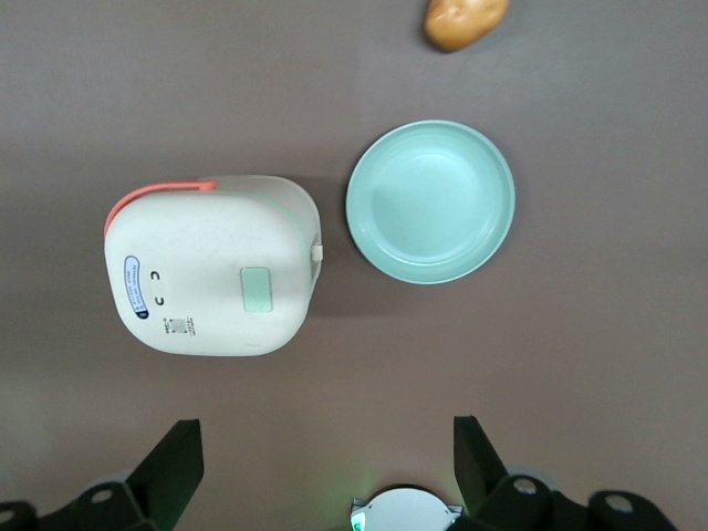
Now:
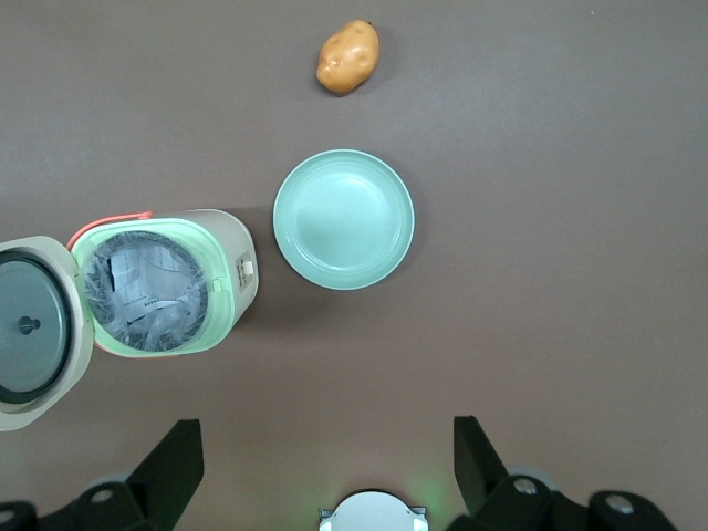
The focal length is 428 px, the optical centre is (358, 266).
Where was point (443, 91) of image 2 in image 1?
[573, 59]
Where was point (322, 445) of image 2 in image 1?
[365, 438]
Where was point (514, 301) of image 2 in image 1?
[604, 313]
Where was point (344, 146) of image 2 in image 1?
[441, 115]
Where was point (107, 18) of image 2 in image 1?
out of view
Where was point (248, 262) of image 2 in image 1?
[317, 247]
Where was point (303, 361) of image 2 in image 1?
[357, 352]
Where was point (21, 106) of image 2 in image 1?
[49, 23]
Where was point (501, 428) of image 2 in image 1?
[560, 440]
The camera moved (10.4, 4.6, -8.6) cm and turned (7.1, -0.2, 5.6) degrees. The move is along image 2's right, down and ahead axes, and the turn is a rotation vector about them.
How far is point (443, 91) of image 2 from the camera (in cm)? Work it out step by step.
In image 1: (573, 59)
Lens distortion: small
With the camera's turn undone = (573, 59) rotated by (-7.1, 0.2, -5.6) degrees = (546, 102)
Shift in x = 546 - 443 = 103 px
Pixels from centre = 546 - 358 = 188 px
Depth = (focal length · move right - pixels from centre · move ahead) / shift = (428 · 10.4 - 188 · (-8.6)) / 103 = (4451.2 - (-1616.8)) / 103 = 6068 / 103 = 58.9 cm
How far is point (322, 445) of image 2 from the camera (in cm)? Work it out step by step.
In image 1: (365, 438)
Lens distortion: small
With the camera's turn undone = (365, 438) rotated by (-7.1, 0.2, -5.6) degrees = (387, 501)
Shift in x = 387 - 322 = 65 px
Pixels from centre = 387 - 358 = 29 px
Depth = (focal length · move right - pixels from centre · move ahead) / shift = (428 · 10.4 - 29 · (-8.6)) / 65 = (4451.2 - (-249.4)) / 65 = 4700.6 / 65 = 72.3 cm
